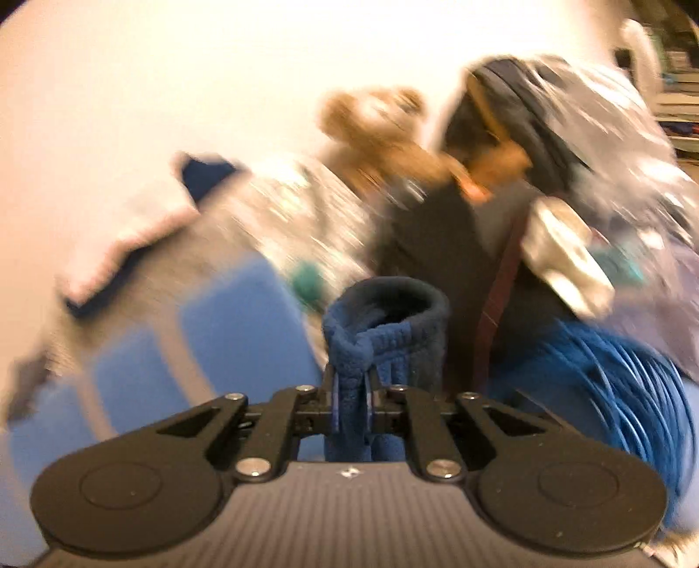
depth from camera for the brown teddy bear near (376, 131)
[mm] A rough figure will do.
600 millimetres
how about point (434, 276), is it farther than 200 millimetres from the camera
Yes
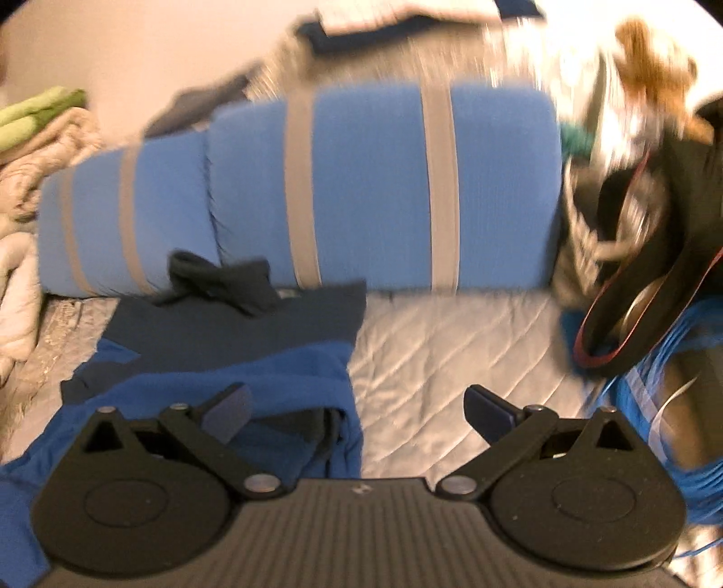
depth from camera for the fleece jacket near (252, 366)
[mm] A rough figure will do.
421 millimetres
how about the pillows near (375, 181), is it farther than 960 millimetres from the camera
No
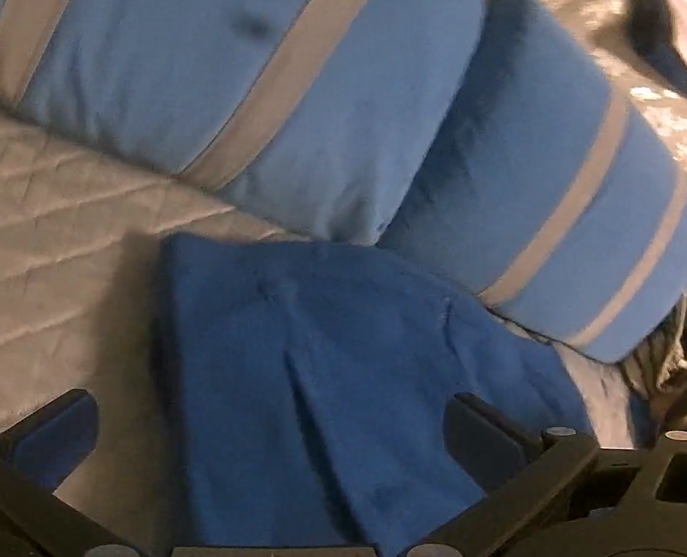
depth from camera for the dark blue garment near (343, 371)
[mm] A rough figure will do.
390 millimetres
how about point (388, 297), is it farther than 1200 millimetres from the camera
No
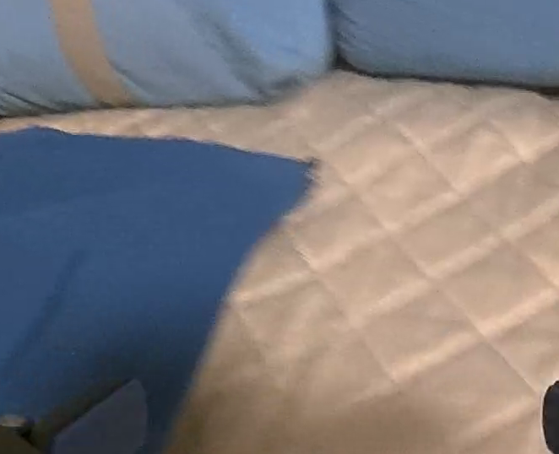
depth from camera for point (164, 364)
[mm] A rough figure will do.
249 millimetres
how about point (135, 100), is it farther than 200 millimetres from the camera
Yes
